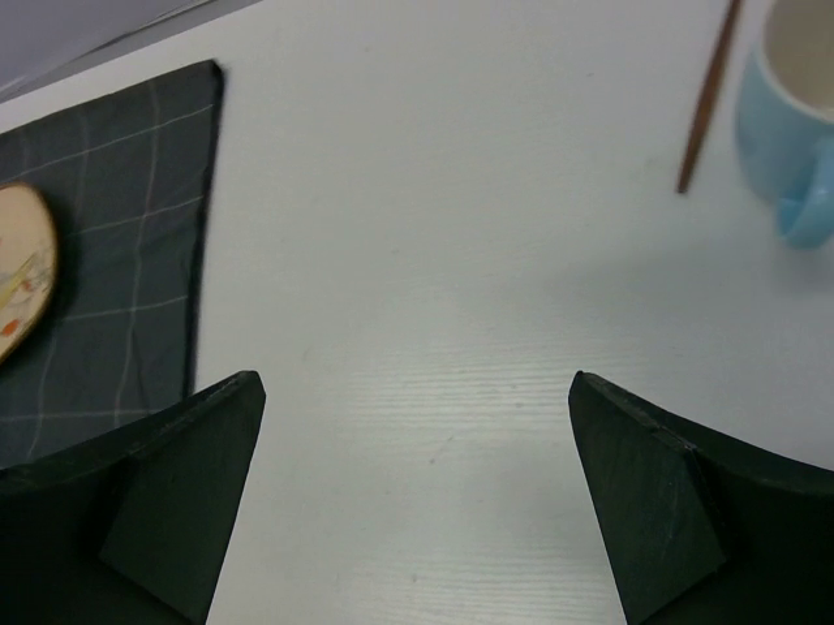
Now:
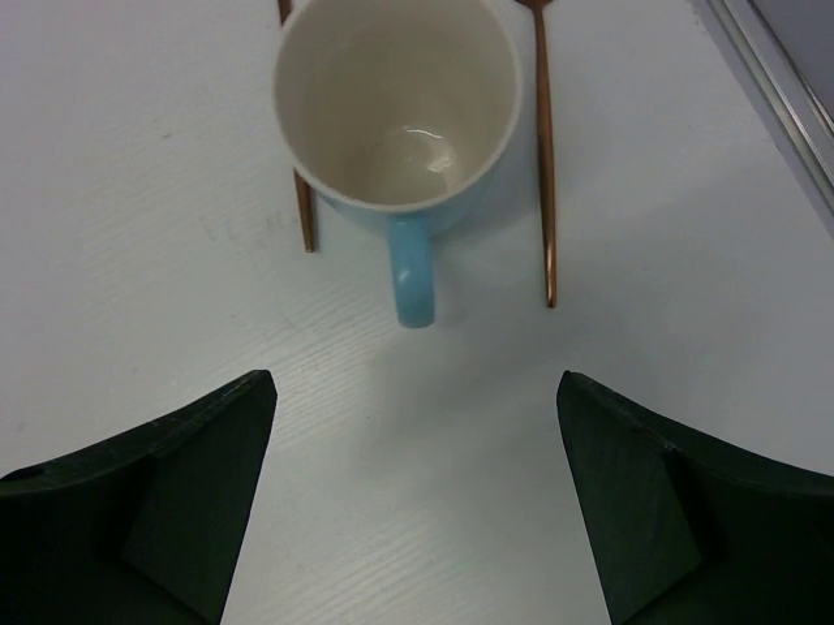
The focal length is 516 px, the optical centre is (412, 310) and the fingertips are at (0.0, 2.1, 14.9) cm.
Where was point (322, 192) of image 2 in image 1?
[769, 91]
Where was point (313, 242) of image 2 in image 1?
[685, 182]
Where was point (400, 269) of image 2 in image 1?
[817, 186]
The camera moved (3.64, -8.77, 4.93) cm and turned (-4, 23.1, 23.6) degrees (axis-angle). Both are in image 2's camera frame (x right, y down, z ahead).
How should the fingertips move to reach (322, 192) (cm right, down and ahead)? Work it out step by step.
In image 1: (769, 91)
Lens distortion: small
Without the rotation = (769, 91) rotated by (4, -23.1, -23.6) degrees = (424, 7)
Parallax in y = 7 − 192 = -185 px
Pixels from centre = 7 − 310 = -303 px
Depth = (focal length × move down − pixels from centre × move ahead) ÷ parallax = (516 × (-8.77) − (-303) × 4.93) ÷ (-185) = (-4525.32 − (-1493.79)) ÷ (-185) = -3031.53 ÷ (-185) = 16.4 cm
Right of the camera = (x − centre x) × depth ÷ focal length = (322 − 412) × 16.4 ÷ 516 = -2.9 cm
Down from the camera = (y − centre y) × depth ÷ focal length = (192 − 310) × 16.4 ÷ 516 = -3.8 cm
From the fingertips = (right, down, depth) − fingertips = (-2.9, -3.8, 16.4) − (0.0, 2.1, 14.9) = (-2.9, -5.9, 1.5) cm
Would the fingertips close on that exact spot? no
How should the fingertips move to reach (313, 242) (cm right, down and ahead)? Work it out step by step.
In image 1: (685, 182)
Lens distortion: small
Without the rotation = (685, 182) rotated by (4, -23.1, -23.6) degrees = (391, 106)
Parallax in y = 106 − 242 = -136 px
Pixels from centre = 106 − 310 = -204 px
Depth = (focal length × move down − pixels from centre × move ahead) ÷ parallax = (516 × (-8.77) − (-204) × 4.93) ÷ (-136) = (-4525.32 − (-1005.72)) ÷ (-136) = -3519.6 ÷ (-136) = 25.9 cm
Right of the camera = (x − centre x) × depth ÷ focal length = (313 − 412) × 25.9 ÷ 516 = -5.0 cm
Down from the camera = (y − centre y) × depth ÷ focal length = (242 − 310) × 25.9 ÷ 516 = -3.4 cm
From the fingertips = (right, down, depth) − fingertips = (-5.0, -3.4, 25.9) − (0.0, 2.1, 14.9) = (-5.0, -5.5, 11.0) cm
Would the fingertips close on that exact spot? no
